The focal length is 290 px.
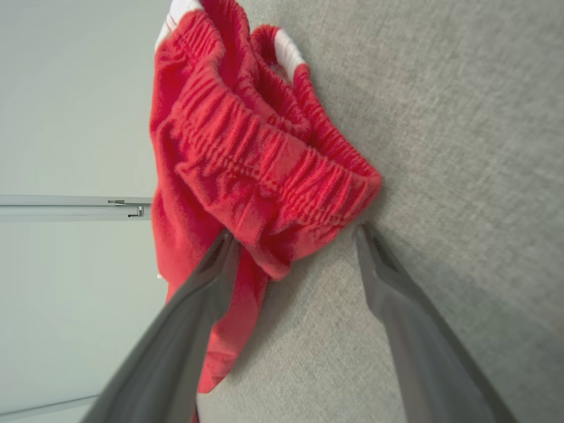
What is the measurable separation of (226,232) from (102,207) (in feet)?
2.249

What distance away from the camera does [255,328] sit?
6.68 inches

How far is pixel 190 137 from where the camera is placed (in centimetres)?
8.5

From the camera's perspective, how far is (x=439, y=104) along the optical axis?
77 mm

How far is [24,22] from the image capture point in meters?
0.434

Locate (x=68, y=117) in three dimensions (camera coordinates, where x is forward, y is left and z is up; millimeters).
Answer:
(537, 396, 174)

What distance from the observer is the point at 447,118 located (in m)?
0.075

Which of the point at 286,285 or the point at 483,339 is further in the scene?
the point at 286,285

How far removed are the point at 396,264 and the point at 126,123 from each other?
63.4 cm

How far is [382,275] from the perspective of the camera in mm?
79

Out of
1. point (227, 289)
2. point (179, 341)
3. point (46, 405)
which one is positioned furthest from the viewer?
point (46, 405)

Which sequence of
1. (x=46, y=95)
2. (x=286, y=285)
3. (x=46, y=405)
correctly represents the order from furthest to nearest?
(x=46, y=405), (x=46, y=95), (x=286, y=285)

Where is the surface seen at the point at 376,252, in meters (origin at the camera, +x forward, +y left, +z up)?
(0.088, -0.029, -0.012)

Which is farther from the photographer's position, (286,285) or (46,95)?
(46,95)

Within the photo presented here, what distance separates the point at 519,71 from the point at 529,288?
0.048m

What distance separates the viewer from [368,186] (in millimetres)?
85

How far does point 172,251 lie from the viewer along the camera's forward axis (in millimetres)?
115

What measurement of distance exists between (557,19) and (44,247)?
86.2 cm

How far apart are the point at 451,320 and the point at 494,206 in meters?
0.033

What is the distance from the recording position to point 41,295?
730mm

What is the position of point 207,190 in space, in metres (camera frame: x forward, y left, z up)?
(0.087, 0.022, 0.006)

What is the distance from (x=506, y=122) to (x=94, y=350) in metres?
1.169

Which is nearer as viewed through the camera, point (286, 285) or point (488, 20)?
point (488, 20)
